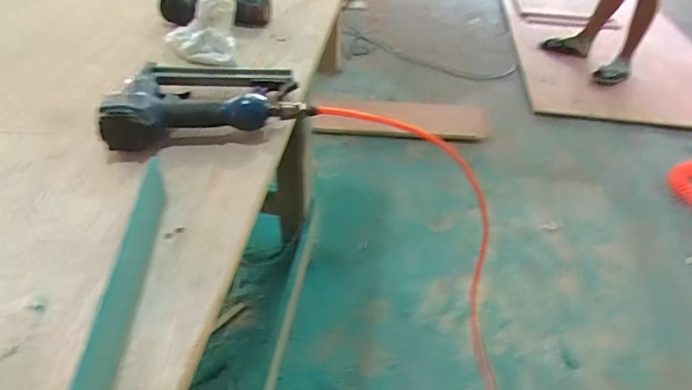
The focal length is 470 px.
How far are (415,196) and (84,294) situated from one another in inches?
52.67

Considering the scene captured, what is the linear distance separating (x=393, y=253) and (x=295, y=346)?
453 millimetres

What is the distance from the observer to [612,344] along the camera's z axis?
1.307 m

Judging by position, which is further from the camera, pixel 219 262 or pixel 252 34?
pixel 252 34

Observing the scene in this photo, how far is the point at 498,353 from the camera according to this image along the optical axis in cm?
125.5

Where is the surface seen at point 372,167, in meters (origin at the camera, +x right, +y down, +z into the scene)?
(0.098, -0.100, 1.700)

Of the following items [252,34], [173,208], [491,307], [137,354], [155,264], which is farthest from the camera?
[491,307]

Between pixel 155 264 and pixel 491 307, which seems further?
pixel 491 307

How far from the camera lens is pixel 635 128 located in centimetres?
197.6

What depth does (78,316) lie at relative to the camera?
0.406 metres

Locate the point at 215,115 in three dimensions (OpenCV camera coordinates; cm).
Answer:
(-16.7, -10.2, 59.8)

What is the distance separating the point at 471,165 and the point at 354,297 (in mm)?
701

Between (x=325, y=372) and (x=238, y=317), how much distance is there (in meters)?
0.297

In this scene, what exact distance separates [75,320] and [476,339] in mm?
1042

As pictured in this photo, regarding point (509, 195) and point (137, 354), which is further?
point (509, 195)

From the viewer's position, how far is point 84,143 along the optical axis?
577 millimetres

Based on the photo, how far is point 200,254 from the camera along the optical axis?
46.6cm

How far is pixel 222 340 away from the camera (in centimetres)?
125.3

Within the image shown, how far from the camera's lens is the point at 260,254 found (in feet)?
4.792

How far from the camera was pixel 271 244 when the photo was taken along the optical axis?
1470mm

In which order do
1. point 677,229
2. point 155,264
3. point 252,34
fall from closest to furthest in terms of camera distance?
1. point 155,264
2. point 252,34
3. point 677,229

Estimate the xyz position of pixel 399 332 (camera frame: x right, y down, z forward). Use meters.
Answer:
(0.147, 0.378, 1.292)

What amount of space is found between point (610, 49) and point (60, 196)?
7.287 feet
